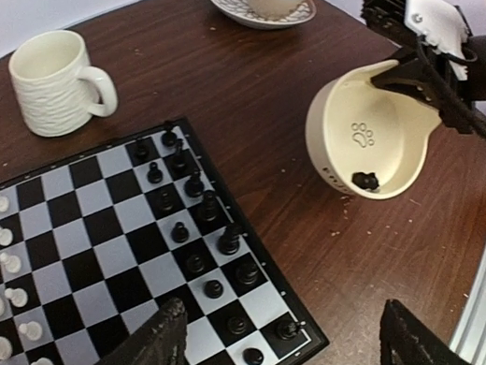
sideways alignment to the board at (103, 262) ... left by 15.4 centimetres
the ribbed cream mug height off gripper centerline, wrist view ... up by 3.9 centimetres
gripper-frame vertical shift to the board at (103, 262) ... down by 9.1 centimetres
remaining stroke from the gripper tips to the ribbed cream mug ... 19.9 centimetres
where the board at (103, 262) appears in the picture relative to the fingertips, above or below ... above
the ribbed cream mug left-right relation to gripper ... left
